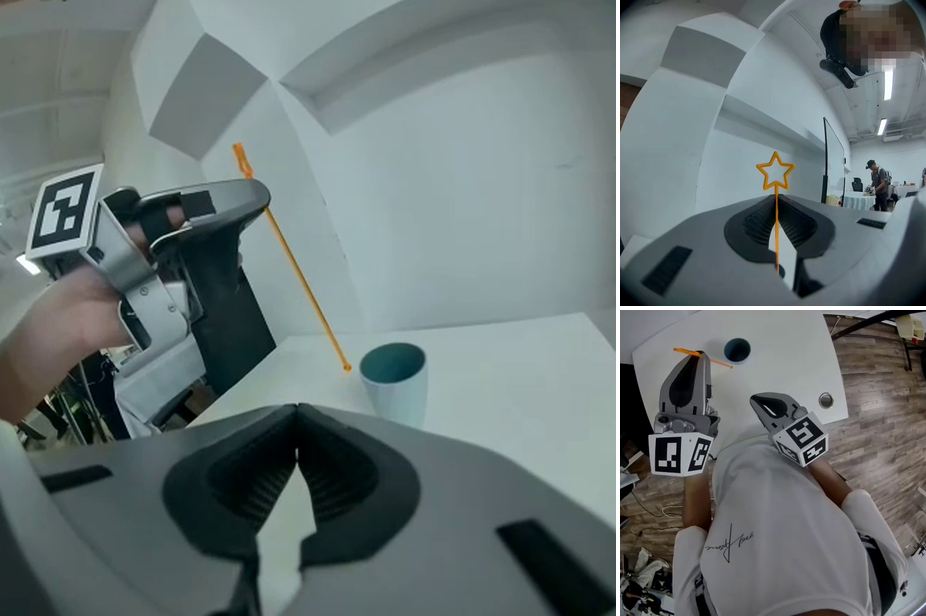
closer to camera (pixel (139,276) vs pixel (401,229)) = Pixel (139,276).
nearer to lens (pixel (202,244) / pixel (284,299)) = Pixel (202,244).
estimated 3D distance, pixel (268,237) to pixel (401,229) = 38.9 cm.
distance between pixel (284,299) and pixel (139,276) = 56.6 cm.
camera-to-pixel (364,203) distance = 58.2 cm.
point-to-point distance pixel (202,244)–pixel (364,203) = 55.2 cm.
